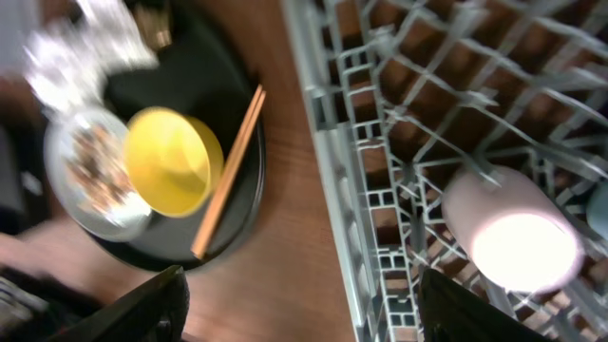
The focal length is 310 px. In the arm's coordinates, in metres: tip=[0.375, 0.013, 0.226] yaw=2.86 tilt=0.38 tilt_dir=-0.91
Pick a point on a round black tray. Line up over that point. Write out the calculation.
Round black tray: at (197, 85)
Where the gripper would land: (373, 161)
Error right in the picture ≈ -0.205 m
Error up in the picture ≈ 0.077 m
Picture right, in the arm's axes = (cos(yaw), sin(yaw)) = (cos(2.86), sin(2.86)) = (-0.961, 0.278)
Picture up, in the arm's axes = (-sin(yaw), cos(yaw)) = (-0.278, -0.961)
Move = error right × picture right + error up × picture up = -0.205 × (-0.961, 0.278) + 0.077 × (-0.278, -0.961) = (0.176, -0.131) m
New position = tip + move = (0.375, 0.013) + (0.176, -0.131) = (0.551, -0.118) m
Length of the move = √(0.176² + (-0.131)²) = 0.219 m
Lined up to begin with (within 0.02 m)? 0.219 ≥ 0.02, so no
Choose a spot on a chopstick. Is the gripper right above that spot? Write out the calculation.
Chopstick: at (245, 131)
Where the gripper would land: (373, 161)
Error right in the picture ≈ -0.131 m
Error up in the picture ≈ 0.027 m
Picture right, in the arm's axes = (cos(yaw), sin(yaw)) = (cos(2.86), sin(2.86)) = (-0.961, 0.278)
Picture up, in the arm's axes = (-sin(yaw), cos(yaw)) = (-0.278, -0.961)
Move = error right × picture right + error up × picture up = -0.131 × (-0.961, 0.278) + 0.027 × (-0.278, -0.961) = (0.118, -0.062) m
New position = tip + move = (0.375, 0.013) + (0.118, -0.062) = (0.493, -0.049) m
Length of the move = √(0.118² + (-0.062)²) = 0.133 m
Lined up (within 0.02 m)? 0.133 ≥ 0.02, so no
